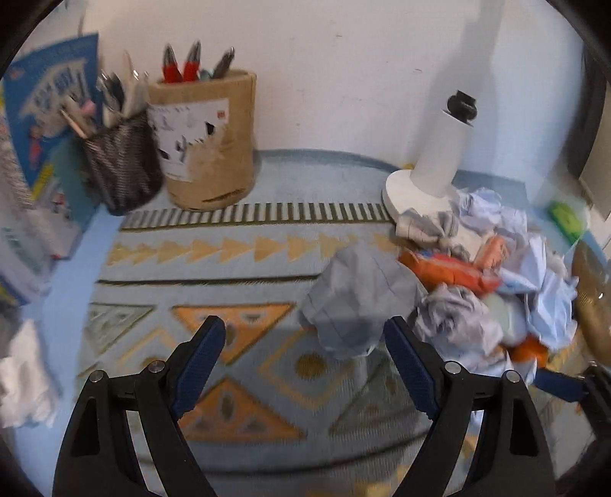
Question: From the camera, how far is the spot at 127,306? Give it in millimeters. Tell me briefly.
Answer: 133 millimetres from the camera.

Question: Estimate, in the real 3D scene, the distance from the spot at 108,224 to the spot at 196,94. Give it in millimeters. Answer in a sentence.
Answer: That's roughly 159 millimetres.

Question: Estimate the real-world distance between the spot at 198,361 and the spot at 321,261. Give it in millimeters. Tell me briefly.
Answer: 123 millimetres or so.

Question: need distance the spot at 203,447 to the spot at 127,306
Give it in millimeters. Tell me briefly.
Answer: Around 110 millimetres.

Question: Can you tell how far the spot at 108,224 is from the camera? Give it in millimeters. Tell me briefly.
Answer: Roughly 179 millimetres from the viewpoint.

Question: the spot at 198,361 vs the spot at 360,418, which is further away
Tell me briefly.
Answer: The spot at 360,418, I'd say.

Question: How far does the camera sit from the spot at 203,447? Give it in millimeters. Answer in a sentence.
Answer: I'd estimate 88 millimetres.

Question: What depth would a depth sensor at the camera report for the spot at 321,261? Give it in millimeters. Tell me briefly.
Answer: Looks like 182 millimetres.

